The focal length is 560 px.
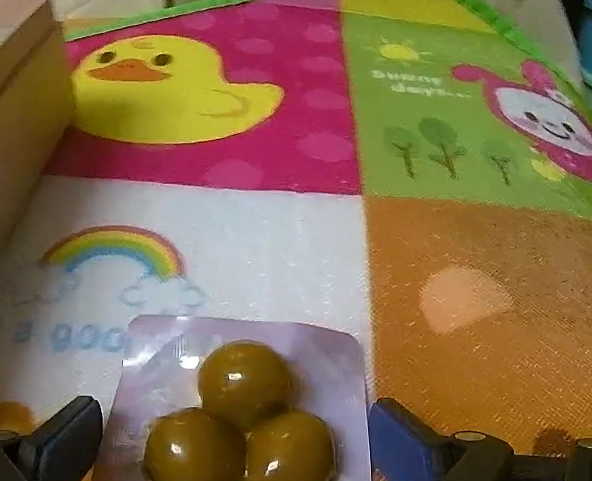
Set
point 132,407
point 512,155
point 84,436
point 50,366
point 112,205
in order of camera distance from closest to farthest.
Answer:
1. point 84,436
2. point 132,407
3. point 50,366
4. point 112,205
5. point 512,155

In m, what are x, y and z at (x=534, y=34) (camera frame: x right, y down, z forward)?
(0.179, -0.152, 0.371)

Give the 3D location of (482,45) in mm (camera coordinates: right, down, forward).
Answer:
(135, -139, 371)

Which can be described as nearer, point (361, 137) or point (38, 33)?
point (38, 33)

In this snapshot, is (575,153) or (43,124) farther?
(575,153)

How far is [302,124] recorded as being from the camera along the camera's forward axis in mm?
277

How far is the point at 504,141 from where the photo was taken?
27.9 centimetres

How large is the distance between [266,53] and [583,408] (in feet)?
0.868

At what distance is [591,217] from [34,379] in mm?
247

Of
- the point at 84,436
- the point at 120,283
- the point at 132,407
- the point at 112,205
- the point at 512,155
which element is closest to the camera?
the point at 84,436

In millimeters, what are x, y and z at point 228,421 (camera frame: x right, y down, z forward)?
(-16, 44, 133)

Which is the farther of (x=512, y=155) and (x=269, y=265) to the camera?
(x=512, y=155)

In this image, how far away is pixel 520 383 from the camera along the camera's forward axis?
173 millimetres

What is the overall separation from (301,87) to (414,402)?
0.196m

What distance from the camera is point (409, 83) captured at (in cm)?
31.9

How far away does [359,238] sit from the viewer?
220mm

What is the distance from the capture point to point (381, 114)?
29.0 cm

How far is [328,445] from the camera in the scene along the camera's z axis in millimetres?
129

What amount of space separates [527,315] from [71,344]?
162 millimetres

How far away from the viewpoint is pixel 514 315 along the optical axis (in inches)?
7.66

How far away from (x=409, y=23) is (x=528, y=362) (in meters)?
0.278

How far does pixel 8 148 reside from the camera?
0.198 m

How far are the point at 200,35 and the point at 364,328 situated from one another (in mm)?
241
